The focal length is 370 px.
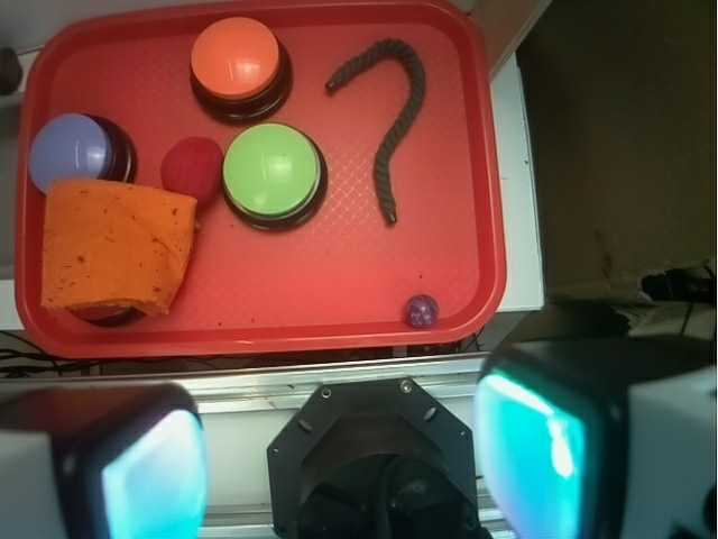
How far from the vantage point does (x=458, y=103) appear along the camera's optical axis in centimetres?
32.6

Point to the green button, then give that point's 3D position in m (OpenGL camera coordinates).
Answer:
[272, 172], at (-0.053, 0.079, -0.285)

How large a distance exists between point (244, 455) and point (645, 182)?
14.88 inches

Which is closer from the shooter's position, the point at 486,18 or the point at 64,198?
the point at 64,198

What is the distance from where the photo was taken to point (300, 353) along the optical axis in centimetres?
30.3

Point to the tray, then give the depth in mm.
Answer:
[460, 225], 316 mm

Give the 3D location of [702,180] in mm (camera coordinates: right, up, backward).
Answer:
(238, 62, -217)

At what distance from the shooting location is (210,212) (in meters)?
0.31

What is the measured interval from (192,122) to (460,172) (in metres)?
0.24

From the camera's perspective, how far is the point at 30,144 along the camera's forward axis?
0.968ft

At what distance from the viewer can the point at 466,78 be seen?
324 millimetres

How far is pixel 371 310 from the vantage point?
308mm

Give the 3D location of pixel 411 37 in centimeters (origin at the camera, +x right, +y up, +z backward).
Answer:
(6.4, 21.8, -32.9)

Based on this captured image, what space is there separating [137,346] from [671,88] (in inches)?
17.13

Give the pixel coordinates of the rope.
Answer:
(403, 125)

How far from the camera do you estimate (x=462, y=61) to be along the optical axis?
32.4cm

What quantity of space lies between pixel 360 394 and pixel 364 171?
183mm

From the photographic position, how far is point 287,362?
303 millimetres
